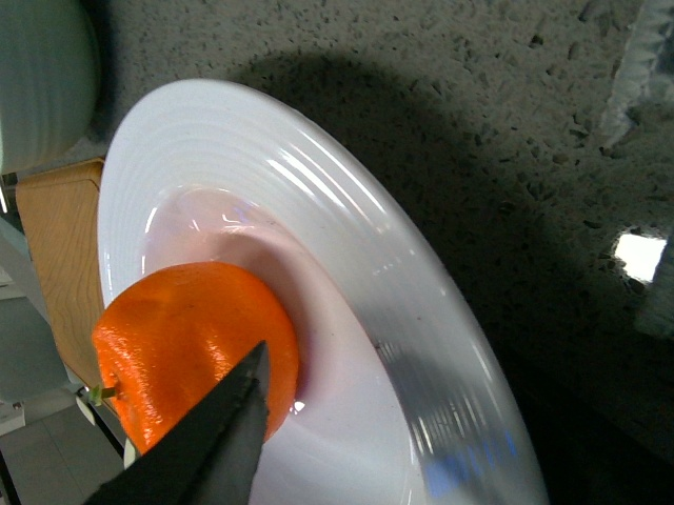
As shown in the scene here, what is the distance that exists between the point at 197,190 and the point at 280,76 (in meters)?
0.047

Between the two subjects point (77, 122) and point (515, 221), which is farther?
point (77, 122)

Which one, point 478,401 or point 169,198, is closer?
point 478,401

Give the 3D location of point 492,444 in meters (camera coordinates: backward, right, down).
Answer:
(-0.070, 0.026, 0.031)

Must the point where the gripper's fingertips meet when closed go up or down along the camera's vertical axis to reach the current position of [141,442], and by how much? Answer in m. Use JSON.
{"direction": "down", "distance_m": 0.034}

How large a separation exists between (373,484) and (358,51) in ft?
0.444

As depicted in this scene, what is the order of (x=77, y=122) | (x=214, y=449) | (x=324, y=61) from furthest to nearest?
(x=77, y=122) > (x=324, y=61) > (x=214, y=449)

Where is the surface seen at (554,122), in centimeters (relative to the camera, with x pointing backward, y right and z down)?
(-8.3, 4.3, -2.7)

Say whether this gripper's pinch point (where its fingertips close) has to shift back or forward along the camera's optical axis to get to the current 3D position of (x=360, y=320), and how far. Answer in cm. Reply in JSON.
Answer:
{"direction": "back", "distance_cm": 1.8}

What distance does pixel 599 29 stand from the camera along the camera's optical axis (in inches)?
2.92

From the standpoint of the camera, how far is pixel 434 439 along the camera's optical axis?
0.078m

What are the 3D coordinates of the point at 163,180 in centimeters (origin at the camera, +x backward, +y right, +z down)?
(-14.0, -5.8, -2.6)

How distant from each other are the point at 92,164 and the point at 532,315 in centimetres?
25.9

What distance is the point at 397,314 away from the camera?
0.076 m

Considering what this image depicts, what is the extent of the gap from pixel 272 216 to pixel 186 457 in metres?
0.052

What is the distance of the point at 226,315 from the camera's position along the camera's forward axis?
0.131 metres

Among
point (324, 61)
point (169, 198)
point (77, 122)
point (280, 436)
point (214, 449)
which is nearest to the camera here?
point (214, 449)

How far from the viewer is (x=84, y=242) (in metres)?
0.299

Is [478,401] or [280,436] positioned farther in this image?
[280,436]

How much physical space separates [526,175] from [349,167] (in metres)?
0.041

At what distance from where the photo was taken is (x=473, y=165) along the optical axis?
9.8 cm

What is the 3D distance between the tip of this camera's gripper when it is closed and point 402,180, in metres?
0.046

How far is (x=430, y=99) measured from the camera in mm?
102

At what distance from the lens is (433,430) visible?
78 millimetres

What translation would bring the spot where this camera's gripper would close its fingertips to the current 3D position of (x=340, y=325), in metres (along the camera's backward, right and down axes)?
(-0.032, -0.007, -0.001)

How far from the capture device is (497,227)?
9.7 cm
